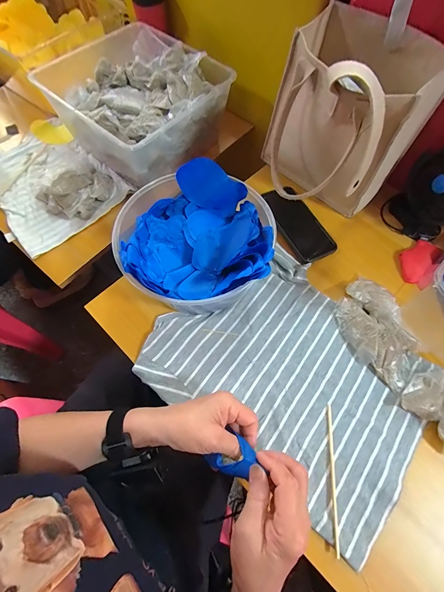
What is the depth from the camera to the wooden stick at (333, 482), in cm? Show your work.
Opposite edges: (328, 404), (337, 559)
True size across the line of sight ≈ 20.0 cm
Size in pixels = √((337 - 328)² + (559 - 404)²) = 155 px
Focal length ≈ 280 px
Depth = focal length × true size / size in pixels = 280 × 20.0 / 155 = 36.1 cm
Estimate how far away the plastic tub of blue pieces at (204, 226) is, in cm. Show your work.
Opposite edges: (135, 287), (256, 192)
True size across the line of sight ≈ 23.7 cm
Size in pixels = √((256 - 135)² + (287 - 192)²) = 154 px
Depth = focal length × true size / size in pixels = 280 × 23.7 / 154 = 43.1 cm
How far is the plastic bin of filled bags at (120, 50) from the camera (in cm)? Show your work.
Opposite edges: (80, 146), (204, 51)
True size across the line of sight ≈ 34.4 cm
Size in pixels = √((204 - 80)² + (146 - 51)²) = 156 px
Depth = focal length × true size / size in pixels = 280 × 34.4 / 156 = 61.7 cm
